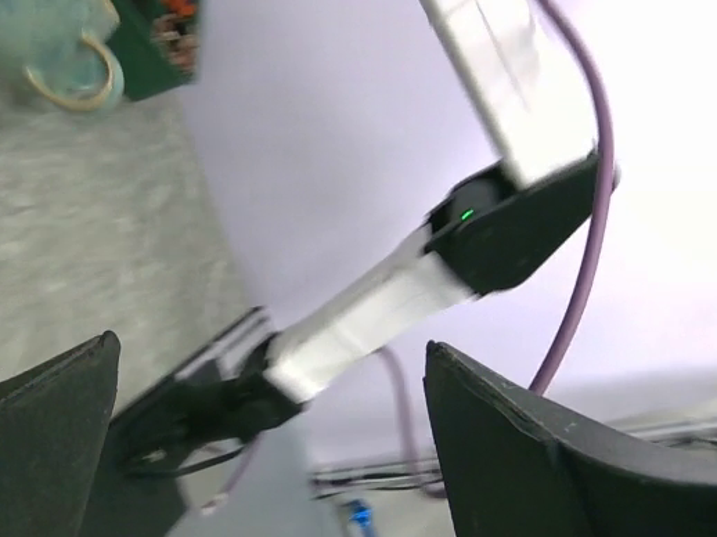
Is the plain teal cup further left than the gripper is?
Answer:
Yes
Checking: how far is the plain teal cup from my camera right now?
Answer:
292 millimeters
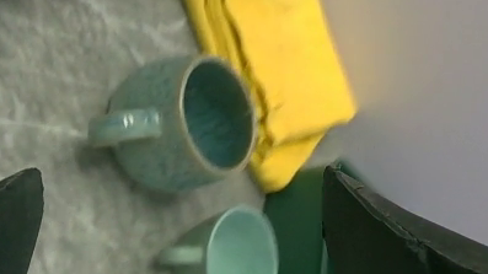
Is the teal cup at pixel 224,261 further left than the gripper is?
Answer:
No
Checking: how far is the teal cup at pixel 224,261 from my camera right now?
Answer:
438 millimeters
